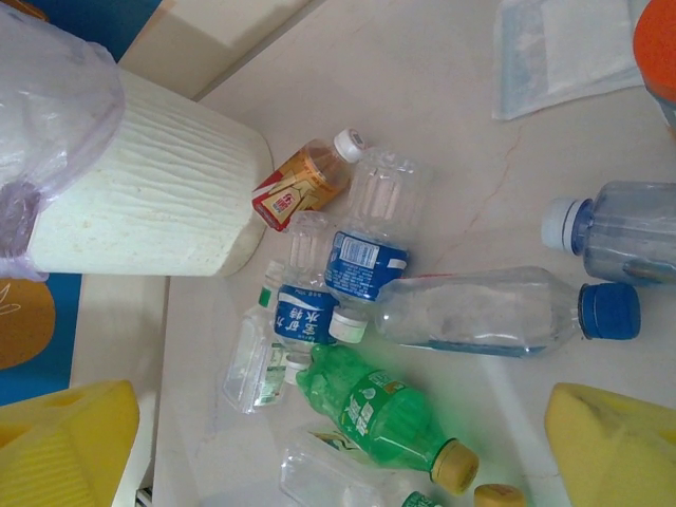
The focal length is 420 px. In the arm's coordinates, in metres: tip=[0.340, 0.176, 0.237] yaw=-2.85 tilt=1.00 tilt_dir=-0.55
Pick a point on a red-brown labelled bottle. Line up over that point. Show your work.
Red-brown labelled bottle: at (301, 180)
Going straight down, the gripper lands at: (610, 365)
Offset right in the image ≈ -0.228 m
Offset up in the image ≈ 0.168 m
Image right, in the arm's axes = (cos(yaw), sin(yaw)) = (cos(-2.85), sin(-2.85)) = (-0.958, -0.287)
Image up, in the arm's axes = (-sin(yaw), cos(yaw)) = (0.287, -0.958)
Move = offset right * image right + offset up * image up = -0.228 * (-0.958, -0.287) + 0.168 * (0.287, -0.958) = (0.267, -0.096) m
Goal = tip + move = (0.340, 0.176) + (0.267, -0.096) = (0.607, 0.080) m
Distance to move = sqrt(0.267^2 + (-0.096)^2) = 0.284 m
Already lined up (within 0.02 m)? 0.284 >= 0.02, so no
